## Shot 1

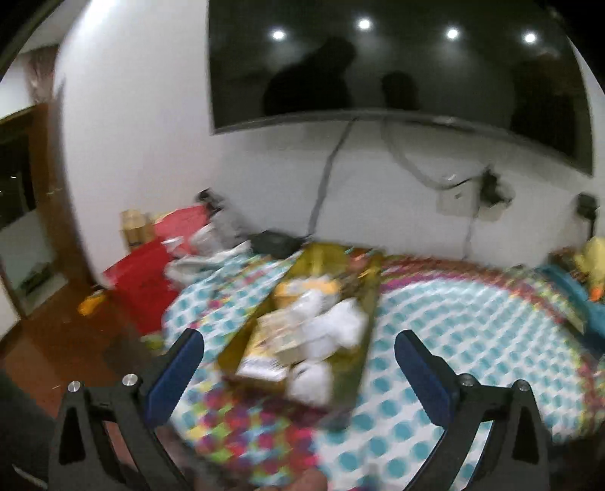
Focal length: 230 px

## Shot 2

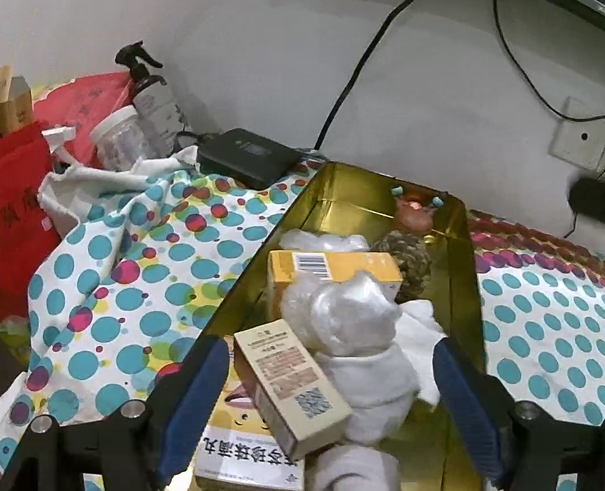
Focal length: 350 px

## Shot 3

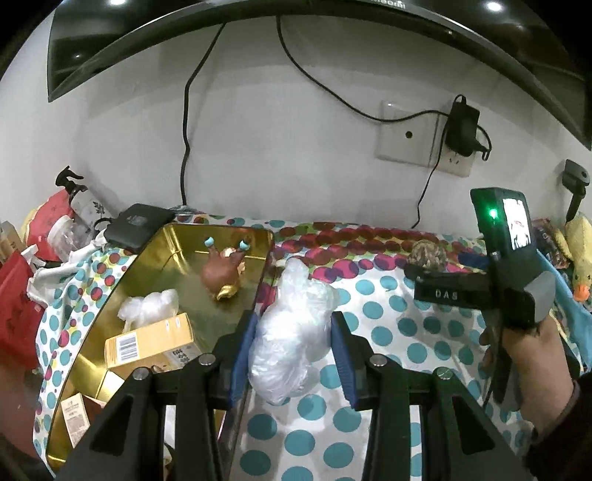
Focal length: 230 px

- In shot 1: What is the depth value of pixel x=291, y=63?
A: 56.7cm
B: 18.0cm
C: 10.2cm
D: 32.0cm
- D
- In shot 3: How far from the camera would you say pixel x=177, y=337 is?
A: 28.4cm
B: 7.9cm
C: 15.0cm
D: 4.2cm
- C
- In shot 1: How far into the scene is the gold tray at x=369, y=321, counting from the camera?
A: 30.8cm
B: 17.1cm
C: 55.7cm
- A
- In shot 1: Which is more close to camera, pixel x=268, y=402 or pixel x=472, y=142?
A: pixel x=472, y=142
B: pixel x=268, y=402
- B
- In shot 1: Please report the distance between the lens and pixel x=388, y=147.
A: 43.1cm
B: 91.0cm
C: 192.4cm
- A
